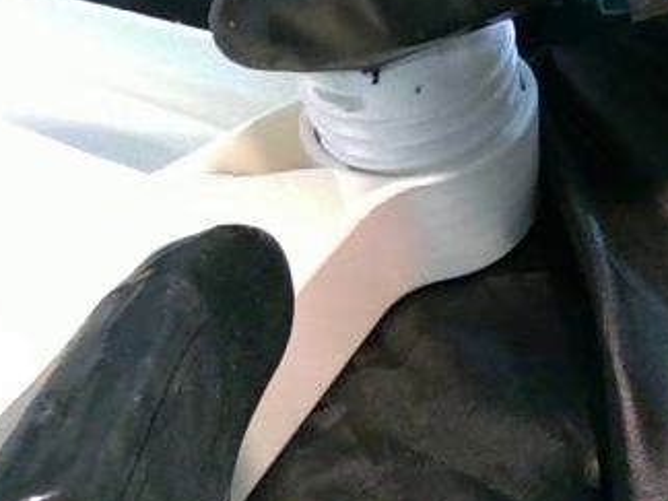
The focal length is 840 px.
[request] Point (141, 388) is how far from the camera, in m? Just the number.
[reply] 0.067
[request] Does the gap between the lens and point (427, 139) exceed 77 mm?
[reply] yes
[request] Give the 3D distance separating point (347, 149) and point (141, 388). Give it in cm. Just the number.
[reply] 9.1
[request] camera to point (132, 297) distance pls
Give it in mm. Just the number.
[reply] 79
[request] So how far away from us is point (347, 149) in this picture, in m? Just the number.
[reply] 0.152
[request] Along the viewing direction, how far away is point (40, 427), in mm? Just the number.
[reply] 65
